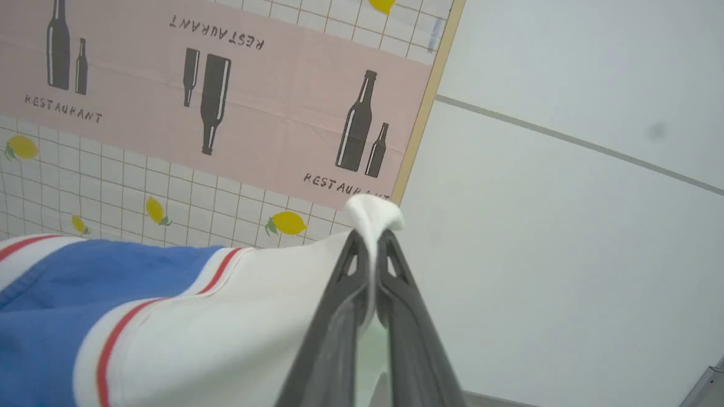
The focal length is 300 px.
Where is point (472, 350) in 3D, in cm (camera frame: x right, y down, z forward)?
(34.3, 45.5, 92.9)

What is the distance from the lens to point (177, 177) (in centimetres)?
62.8

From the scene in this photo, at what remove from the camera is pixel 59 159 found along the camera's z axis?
0.627 metres

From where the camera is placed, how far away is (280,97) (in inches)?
22.76

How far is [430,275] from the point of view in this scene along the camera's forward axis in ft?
2.849

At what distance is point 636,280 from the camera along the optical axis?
0.842 metres

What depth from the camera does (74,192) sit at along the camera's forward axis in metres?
0.646

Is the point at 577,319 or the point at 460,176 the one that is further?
the point at 577,319

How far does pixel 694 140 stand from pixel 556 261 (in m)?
0.425

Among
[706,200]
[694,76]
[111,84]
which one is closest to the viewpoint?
[111,84]

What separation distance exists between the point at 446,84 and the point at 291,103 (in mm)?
338

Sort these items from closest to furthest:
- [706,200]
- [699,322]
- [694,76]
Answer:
[694,76] → [706,200] → [699,322]

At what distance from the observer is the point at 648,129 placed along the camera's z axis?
69.1 centimetres

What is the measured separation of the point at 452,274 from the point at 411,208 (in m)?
0.234

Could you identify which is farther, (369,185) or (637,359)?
(637,359)

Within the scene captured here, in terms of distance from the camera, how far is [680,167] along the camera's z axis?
0.718 metres

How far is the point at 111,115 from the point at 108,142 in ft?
0.191

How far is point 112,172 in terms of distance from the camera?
2.070ft

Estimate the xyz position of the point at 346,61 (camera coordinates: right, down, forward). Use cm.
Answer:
(-2.8, -25.8, 55.6)

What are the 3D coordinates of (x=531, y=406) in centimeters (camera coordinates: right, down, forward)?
(56.3, 67.4, 98.1)

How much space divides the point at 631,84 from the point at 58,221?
132.8cm

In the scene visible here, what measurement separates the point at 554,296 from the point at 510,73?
63.6 cm

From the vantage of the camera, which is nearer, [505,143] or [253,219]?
[253,219]
